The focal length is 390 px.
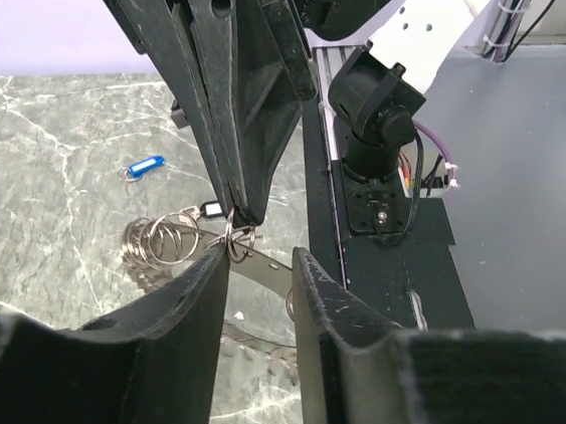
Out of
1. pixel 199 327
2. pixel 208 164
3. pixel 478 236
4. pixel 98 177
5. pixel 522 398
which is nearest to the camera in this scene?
pixel 522 398

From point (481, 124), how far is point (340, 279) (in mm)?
324

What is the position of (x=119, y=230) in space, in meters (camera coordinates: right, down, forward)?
(-0.189, 0.021, 0.450)

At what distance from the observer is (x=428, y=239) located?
43.4 cm

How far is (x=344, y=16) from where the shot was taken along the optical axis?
9.88 inches

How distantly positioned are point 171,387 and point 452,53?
0.723 meters

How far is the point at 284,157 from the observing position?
1.701ft

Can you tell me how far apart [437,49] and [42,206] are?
47.2 centimetres

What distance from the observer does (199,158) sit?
52.1cm

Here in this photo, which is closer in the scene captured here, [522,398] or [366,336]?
[522,398]

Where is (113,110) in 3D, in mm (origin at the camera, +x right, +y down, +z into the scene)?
(-257, -154, 585)

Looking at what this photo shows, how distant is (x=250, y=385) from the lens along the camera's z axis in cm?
34.6

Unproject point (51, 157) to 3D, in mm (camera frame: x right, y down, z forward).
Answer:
(-315, -75, 525)

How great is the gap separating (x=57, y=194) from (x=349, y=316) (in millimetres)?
500

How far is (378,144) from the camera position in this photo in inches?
16.60

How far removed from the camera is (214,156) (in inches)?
5.55

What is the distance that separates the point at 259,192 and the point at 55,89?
2.037ft

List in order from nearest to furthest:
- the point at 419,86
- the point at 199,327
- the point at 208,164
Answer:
the point at 199,327
the point at 208,164
the point at 419,86

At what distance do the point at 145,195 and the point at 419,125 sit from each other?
37.1 centimetres

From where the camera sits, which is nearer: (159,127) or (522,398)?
(522,398)

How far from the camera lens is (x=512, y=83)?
2.006 feet

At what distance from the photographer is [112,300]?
1.299ft

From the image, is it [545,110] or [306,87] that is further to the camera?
[545,110]
